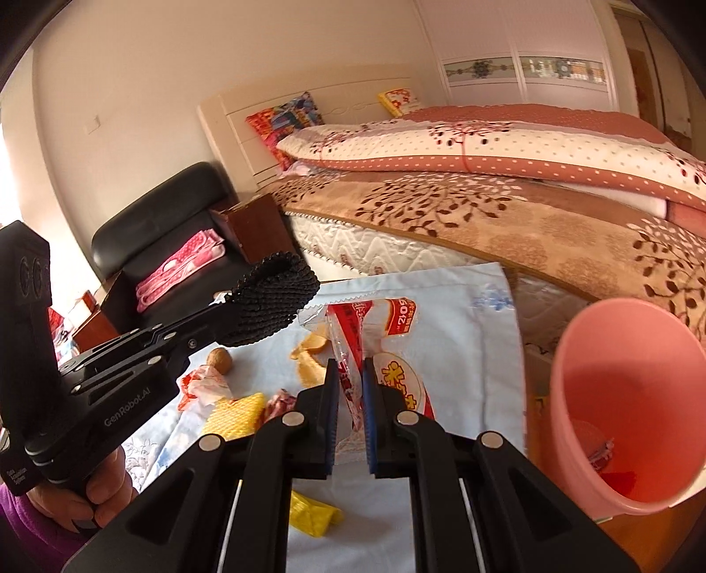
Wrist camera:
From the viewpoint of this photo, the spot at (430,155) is 63 centimetres away.
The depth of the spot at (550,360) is 38 centimetres.
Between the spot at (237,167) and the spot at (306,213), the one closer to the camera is the spot at (306,213).
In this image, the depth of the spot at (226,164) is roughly 120 centimetres.
